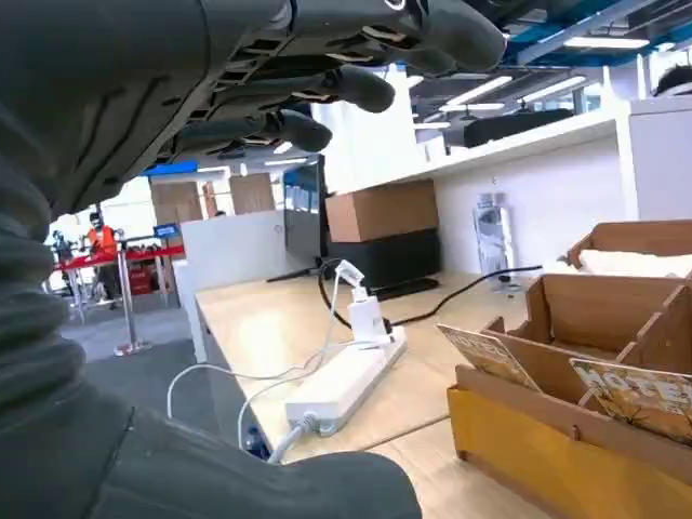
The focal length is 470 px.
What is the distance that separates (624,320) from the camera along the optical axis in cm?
25.6

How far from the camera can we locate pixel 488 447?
25.1cm

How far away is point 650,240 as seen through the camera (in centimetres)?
27.9

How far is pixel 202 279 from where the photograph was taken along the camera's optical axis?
1.44 metres

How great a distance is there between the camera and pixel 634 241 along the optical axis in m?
0.29

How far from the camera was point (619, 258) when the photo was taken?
292 mm

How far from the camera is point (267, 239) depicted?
4.864ft

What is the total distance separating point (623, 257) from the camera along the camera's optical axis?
0.957 feet

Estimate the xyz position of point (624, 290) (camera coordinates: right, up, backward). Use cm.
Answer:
(15.9, -1.8, -25.0)

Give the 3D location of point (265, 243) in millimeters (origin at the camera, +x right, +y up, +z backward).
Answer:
(-245, 48, -1481)

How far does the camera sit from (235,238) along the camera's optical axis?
4.795ft

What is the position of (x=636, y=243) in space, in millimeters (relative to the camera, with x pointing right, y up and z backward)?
(191, 10, -288)
